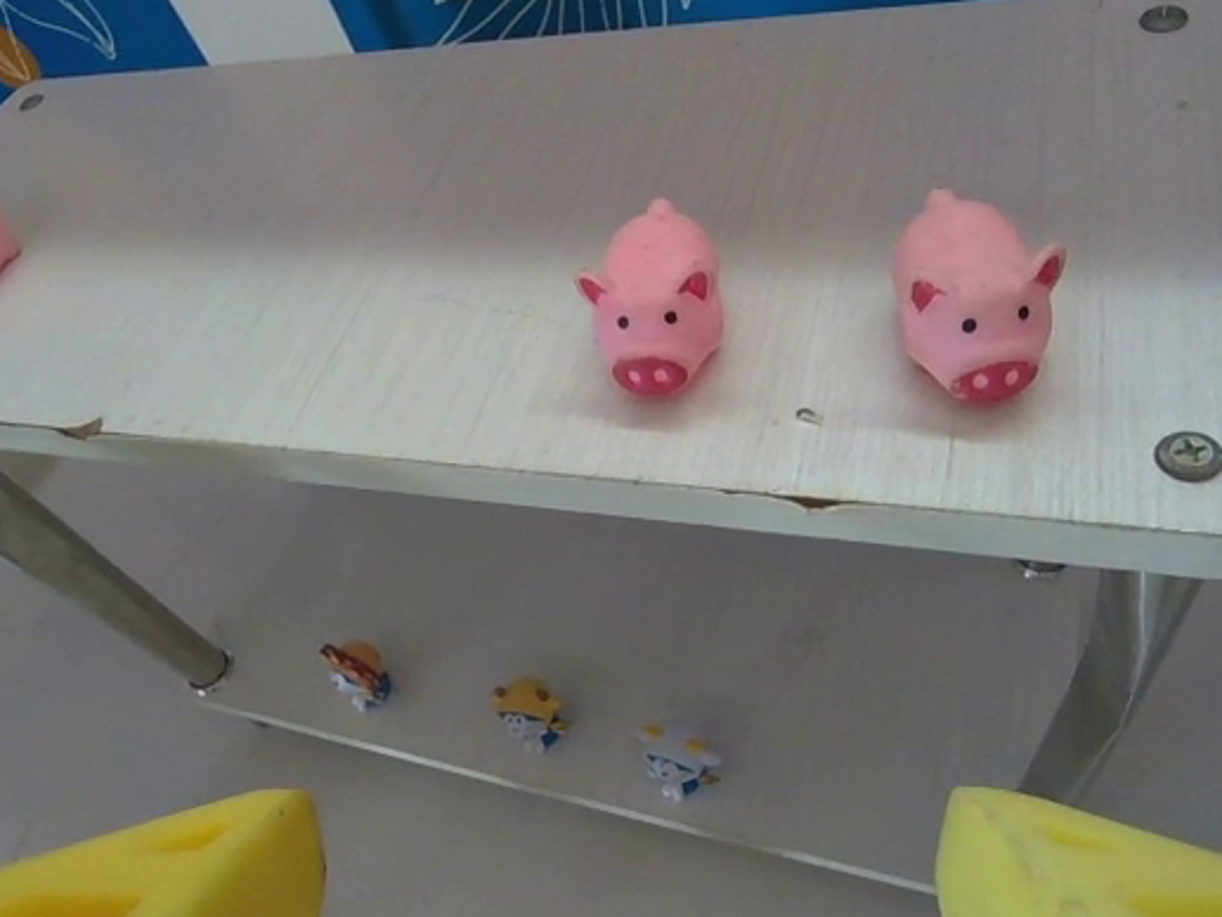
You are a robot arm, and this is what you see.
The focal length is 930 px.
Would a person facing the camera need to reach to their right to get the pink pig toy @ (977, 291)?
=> No.
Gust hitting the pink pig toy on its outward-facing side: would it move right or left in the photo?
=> Left.
